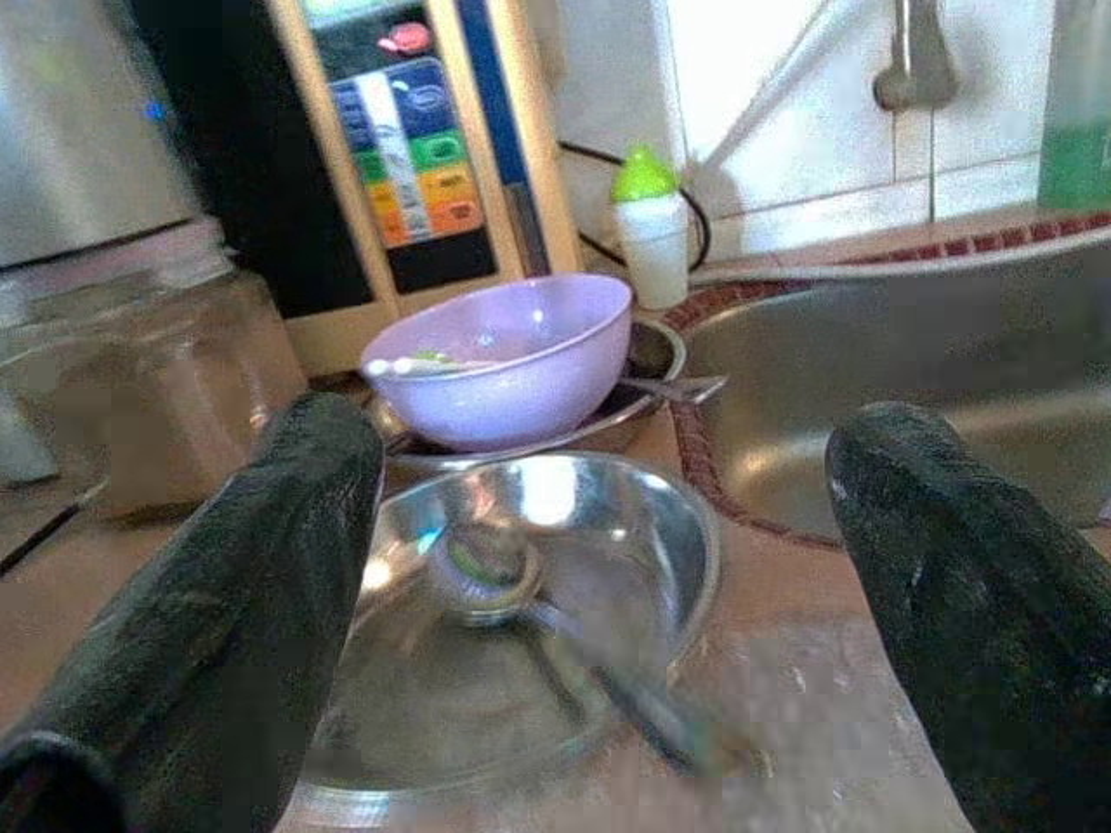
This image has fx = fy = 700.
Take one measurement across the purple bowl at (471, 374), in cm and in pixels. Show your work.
Real size ≈ 12.2 cm
Endpoints: (384, 397), (630, 335)
Size in pixels = √((630 - 384)² + (397 - 335)²) = 254 px
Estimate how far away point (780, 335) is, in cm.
52.6
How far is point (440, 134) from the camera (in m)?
0.414
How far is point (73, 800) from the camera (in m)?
0.050
